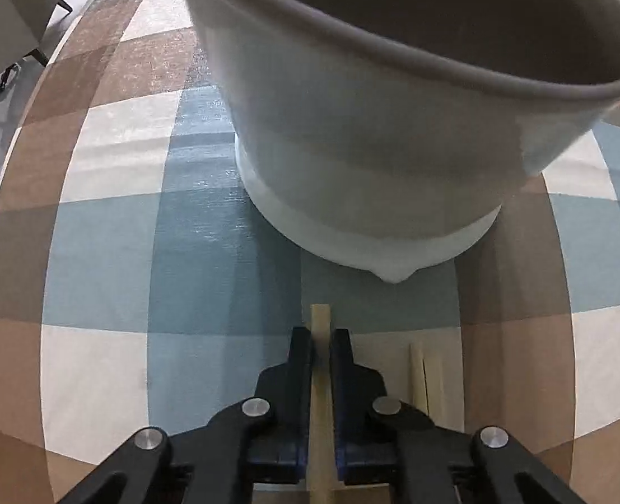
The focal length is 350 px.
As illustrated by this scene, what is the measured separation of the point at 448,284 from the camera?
0.433 feet

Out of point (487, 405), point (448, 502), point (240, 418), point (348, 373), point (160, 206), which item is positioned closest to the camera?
point (448, 502)

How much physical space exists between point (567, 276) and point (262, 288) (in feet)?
0.47

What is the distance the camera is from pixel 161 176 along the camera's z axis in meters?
0.15

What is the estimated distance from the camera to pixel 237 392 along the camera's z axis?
0.395 feet

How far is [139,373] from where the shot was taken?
0.12m

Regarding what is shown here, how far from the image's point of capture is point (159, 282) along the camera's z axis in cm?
13.2

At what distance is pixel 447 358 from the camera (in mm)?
123

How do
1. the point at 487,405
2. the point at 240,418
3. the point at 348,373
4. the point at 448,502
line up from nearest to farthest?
the point at 448,502 → the point at 240,418 → the point at 348,373 → the point at 487,405

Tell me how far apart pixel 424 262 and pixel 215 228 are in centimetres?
8.3

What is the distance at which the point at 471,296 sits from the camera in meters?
0.13

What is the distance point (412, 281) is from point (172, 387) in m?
0.10

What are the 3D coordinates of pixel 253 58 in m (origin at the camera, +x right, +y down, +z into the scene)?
(-0.009, -0.029, 0.046)

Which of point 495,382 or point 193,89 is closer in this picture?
point 495,382

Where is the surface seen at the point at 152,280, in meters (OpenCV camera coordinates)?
(-0.065, 0.012, 0.132)

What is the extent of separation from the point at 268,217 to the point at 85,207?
0.10m

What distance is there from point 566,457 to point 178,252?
0.20m

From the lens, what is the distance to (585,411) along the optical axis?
11.3cm

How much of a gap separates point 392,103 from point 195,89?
0.501ft

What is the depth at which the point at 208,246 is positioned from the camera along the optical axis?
0.14m

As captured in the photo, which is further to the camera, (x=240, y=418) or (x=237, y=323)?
(x=237, y=323)

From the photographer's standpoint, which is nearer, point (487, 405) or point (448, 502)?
point (448, 502)

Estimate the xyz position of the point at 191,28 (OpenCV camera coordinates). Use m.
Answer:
(-0.076, -0.143, 0.178)
